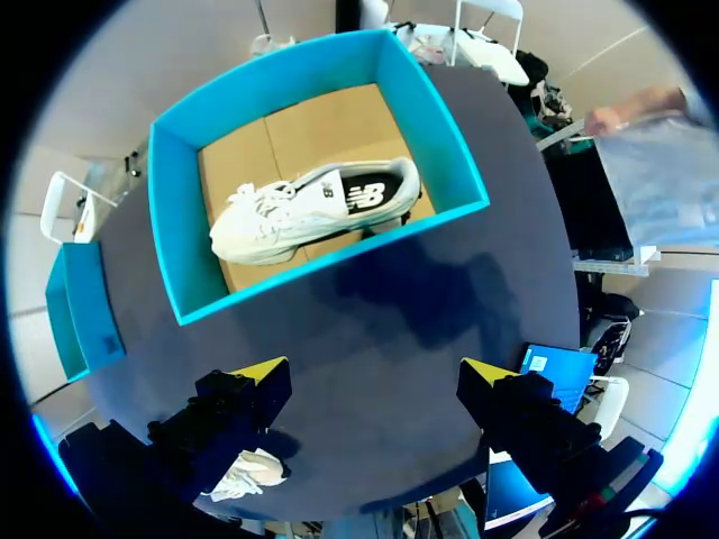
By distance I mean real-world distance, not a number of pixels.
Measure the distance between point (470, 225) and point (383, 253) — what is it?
0.513ft

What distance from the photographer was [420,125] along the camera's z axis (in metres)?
0.27

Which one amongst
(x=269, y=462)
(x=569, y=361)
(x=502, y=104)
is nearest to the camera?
(x=269, y=462)

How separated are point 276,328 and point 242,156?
0.961 feet

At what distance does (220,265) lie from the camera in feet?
1.06

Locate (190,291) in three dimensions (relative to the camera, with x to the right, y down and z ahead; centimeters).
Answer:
(-23.0, 1.9, 22.8)

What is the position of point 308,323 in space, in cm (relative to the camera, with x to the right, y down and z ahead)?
(-10.4, 7.4, 35.1)

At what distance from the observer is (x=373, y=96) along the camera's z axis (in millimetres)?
332

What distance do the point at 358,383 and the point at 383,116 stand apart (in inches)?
17.92

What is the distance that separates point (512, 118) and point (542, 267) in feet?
1.10

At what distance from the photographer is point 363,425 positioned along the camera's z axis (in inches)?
14.69

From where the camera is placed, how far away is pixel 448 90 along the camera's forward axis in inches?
13.93

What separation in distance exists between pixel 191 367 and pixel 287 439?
9.20 inches

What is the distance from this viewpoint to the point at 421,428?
1.271 ft

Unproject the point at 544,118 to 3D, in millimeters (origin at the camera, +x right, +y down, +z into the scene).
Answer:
(1109, -1037, 991)

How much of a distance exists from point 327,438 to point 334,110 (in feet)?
1.95

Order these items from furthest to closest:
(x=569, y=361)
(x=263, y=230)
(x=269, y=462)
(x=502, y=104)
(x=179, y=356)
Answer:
(x=569, y=361), (x=502, y=104), (x=179, y=356), (x=269, y=462), (x=263, y=230)

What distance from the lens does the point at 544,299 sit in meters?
0.40

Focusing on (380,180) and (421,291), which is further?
(421,291)

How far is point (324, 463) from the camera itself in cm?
37.1

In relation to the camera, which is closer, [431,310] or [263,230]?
[263,230]

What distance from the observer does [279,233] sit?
0.827 feet

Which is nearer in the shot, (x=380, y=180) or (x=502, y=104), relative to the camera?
(x=380, y=180)
